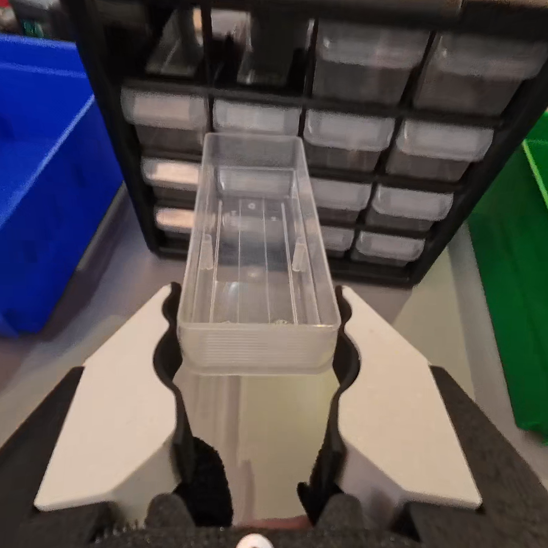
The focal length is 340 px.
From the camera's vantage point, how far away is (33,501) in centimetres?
5.4

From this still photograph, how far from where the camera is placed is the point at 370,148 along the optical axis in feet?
0.772

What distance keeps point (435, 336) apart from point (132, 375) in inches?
11.71

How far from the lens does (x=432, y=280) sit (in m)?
0.355

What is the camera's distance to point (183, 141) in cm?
25.8

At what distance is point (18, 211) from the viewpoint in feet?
0.793

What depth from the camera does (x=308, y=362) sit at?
11.8 centimetres

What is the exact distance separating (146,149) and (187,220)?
2.49 inches

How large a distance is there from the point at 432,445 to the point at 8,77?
1.752 ft

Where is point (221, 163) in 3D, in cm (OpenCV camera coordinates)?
(-3.0, -6.0, 20.5)

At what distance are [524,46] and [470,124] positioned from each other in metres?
0.043

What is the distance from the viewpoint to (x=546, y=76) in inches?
7.71

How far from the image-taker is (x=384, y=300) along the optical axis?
1.102 ft

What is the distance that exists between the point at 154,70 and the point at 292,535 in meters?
0.262

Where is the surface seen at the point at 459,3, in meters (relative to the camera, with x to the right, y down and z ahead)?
(0.084, -0.119, 0.178)

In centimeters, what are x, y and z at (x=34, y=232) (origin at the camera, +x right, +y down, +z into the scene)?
(-18.3, -2.9, 26.2)

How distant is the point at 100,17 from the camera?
204 mm

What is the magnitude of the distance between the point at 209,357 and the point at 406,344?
64mm
